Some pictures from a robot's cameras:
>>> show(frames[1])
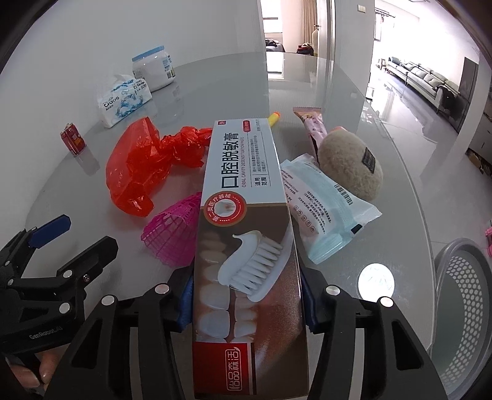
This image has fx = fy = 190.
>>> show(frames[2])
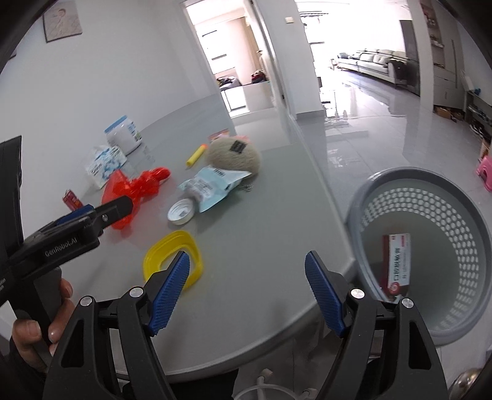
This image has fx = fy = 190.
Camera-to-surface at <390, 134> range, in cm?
145.8
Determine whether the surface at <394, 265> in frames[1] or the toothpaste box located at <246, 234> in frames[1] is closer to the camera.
toothpaste box located at <246, 234> in frames[1]
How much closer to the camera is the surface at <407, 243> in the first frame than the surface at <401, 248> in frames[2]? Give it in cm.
12.6
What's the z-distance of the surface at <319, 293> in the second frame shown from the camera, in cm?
8.9
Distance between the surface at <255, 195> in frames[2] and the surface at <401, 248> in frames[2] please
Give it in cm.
29.8
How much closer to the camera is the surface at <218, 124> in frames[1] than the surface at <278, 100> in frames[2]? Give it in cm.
37.1
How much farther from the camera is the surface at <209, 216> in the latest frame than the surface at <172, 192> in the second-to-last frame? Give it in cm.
3.6
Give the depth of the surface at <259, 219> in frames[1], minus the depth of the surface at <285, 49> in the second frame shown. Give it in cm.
-142.4
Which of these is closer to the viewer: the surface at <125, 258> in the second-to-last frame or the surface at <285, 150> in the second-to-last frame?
surface at <125, 258> in the second-to-last frame
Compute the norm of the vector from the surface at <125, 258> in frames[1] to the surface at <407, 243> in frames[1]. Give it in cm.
29.6
